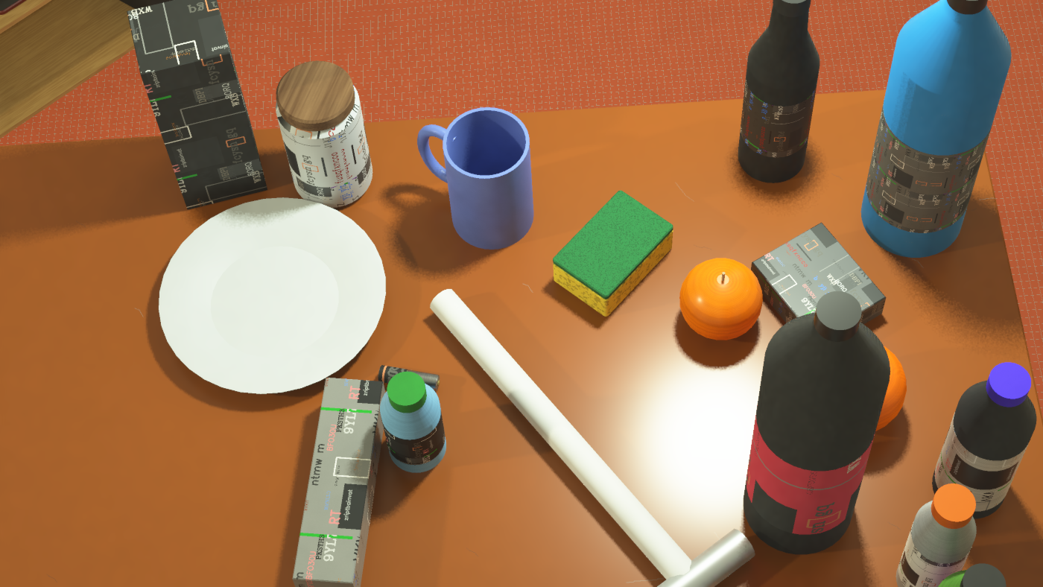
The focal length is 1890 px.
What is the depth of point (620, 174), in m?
1.69
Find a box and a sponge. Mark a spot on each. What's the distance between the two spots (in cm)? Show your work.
Box: at (197, 100), depth: about 156.3 cm
Sponge: at (612, 252), depth: about 160.6 cm
Difference across the image: about 36.8 cm
Depth difference = 160.6 - 156.3 = 4.3 cm
Distance = sqrt(difference across the image^2 + depth difference^2) = sqrt(36.8^2 + 4.3^2) = 37.1 cm
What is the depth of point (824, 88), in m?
2.89
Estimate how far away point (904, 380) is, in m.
1.51
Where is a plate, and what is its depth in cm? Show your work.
Pixel: (272, 295)
Edges: (161, 320), (383, 270)
Size in pixels = sqrt((383 - 161)^2 + (320 - 270)^2) = 228 px
Physical size: about 19.4 cm
Depth = focal length * physical size / size in pixels = 1890 * 19.4 / 228 = 160.8 cm
